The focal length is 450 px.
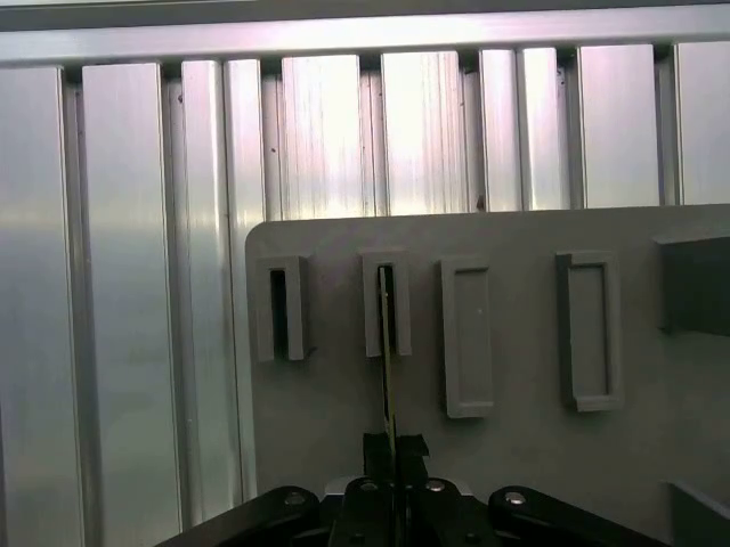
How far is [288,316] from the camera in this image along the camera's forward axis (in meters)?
0.153

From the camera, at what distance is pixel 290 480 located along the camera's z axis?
0.175 m

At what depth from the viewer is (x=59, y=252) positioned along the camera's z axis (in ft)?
0.596

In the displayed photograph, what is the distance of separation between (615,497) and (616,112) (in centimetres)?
15.4

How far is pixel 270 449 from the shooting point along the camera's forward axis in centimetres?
17.5

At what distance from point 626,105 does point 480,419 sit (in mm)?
140

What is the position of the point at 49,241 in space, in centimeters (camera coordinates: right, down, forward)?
(-12.7, -1.6, 18.2)

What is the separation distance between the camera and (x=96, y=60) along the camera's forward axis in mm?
182

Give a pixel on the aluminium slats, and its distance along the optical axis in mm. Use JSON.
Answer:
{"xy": [332, 137], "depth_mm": 182}

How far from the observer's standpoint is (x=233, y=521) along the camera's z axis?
0.095m

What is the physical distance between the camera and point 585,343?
0.167m

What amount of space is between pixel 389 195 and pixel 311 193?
0.102 feet

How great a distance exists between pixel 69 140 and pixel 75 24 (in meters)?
0.047

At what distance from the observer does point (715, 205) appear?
0.582 ft

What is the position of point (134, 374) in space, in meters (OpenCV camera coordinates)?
(-0.093, 0.038, 0.182)
